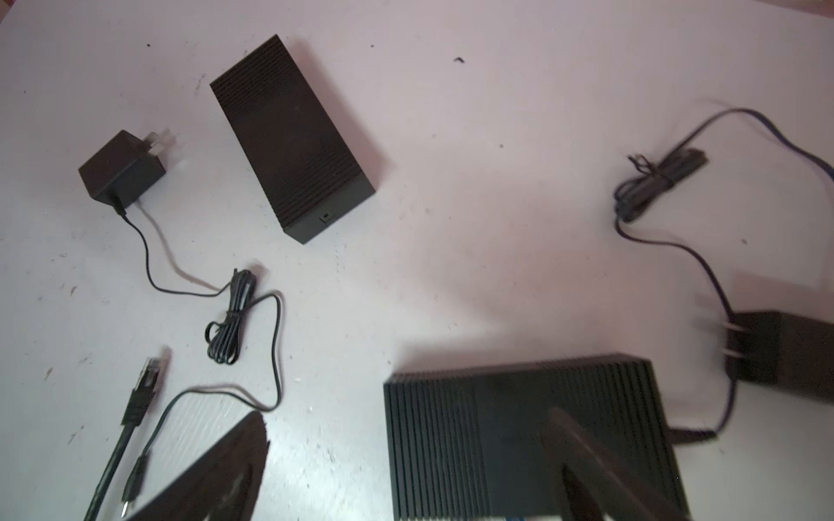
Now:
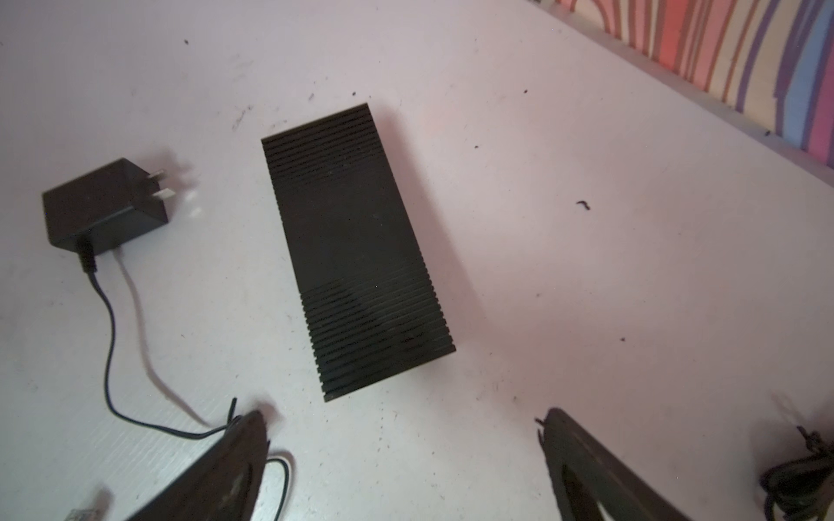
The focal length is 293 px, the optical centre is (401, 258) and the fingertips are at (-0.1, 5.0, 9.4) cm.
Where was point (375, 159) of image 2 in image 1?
[289, 71]
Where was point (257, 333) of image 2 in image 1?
[241, 223]
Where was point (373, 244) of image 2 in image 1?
[298, 127]
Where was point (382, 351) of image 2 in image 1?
[316, 191]
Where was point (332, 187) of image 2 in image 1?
[263, 99]
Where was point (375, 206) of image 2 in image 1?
[295, 102]
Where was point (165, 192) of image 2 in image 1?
[156, 147]
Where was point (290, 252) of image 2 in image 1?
[244, 151]
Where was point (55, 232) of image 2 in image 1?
[93, 190]
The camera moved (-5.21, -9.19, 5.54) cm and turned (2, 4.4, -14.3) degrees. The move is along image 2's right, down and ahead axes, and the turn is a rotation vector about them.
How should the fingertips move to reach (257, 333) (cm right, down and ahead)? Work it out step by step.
In image 1: (241, 223)
Lens distortion: small
Without the rotation = (241, 223) rotated by (-2, -4.4, 14.3) degrees = (225, 189)
Disparity in y = 189 − 333 = -144 px
Pixels from centre = 189 − 258 = -69 px
Depth = (focal length × move down − pixels from centre × move ahead) ÷ disparity = (293 × (-9.19) − (-69) × 5.54) ÷ (-144) = (-2692.67 − (-382.26)) ÷ (-144) = -2310.41 ÷ (-144) = 16.0 cm
Right of the camera ≈ -7.9 cm
Down from the camera ≈ 3.8 cm
Offset = (right, down, depth) − fingertips = (-7.9, 3.8, 16.0) − (-0.1, 5.0, 9.4) = (-7.8, -1.2, 6.6) cm
Is that point where the fingertips would close? no
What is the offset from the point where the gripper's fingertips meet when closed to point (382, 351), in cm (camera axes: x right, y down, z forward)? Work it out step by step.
In image 1: (316, 191)
Lens distortion: small
Without the rotation = (316, 191) rotated by (-2, -4.4, 14.3) degrees = (311, 178)
Disparity in y = 178 − 351 = -173 px
Pixels from centre = 178 − 258 = -80 px
Depth = (focal length × move down − pixels from centre × move ahead) ÷ disparity = (293 × (-9.19) − (-80) × 5.54) ÷ (-173) = (-2692.67 − (-443.2)) ÷ (-173) = -2249.47 ÷ (-173) = 13.0 cm
Right of the camera ≈ -0.9 cm
Down from the camera ≈ 3.9 cm
Offset = (right, down, depth) − fingertips = (-0.9, 3.9, 13.0) − (-0.1, 5.0, 9.4) = (-0.8, -1.1, 3.6) cm
Is that point where the fingertips would close? no
